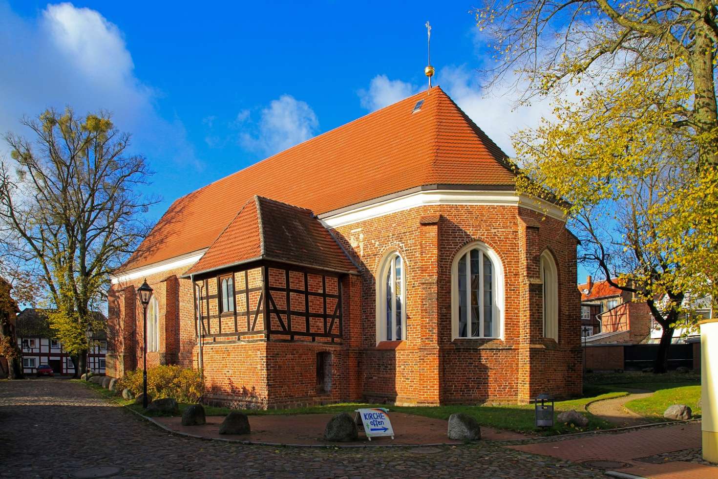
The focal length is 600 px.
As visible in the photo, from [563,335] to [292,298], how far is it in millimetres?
8370

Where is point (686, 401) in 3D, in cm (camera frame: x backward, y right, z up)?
(-1519, 835, -411)

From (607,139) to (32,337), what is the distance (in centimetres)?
5978

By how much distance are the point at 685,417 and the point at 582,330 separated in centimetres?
4151

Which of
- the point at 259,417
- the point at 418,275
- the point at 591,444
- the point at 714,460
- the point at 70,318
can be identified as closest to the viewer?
the point at 714,460

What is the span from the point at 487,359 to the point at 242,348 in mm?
6760

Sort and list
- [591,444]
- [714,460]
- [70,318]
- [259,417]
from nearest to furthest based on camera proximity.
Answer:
[714,460] → [591,444] → [259,417] → [70,318]

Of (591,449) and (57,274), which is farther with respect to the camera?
(57,274)

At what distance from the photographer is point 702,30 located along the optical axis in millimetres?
11430

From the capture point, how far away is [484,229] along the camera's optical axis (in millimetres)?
16953

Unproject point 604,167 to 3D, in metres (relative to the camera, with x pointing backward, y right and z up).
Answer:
(-11.37, 4.69, 1.36)

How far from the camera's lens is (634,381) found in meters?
24.9

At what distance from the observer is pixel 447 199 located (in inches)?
667

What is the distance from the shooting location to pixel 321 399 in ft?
56.4

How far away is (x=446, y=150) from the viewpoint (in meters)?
18.5

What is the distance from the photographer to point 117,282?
103ft

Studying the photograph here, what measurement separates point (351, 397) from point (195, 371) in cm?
468

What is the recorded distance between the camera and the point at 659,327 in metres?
35.7

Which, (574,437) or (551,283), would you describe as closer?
(574,437)

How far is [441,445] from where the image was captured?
10.1 meters

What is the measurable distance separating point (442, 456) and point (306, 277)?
8997mm

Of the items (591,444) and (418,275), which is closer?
(591,444)

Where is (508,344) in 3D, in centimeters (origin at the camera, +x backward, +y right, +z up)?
(-1650, 414, -291)
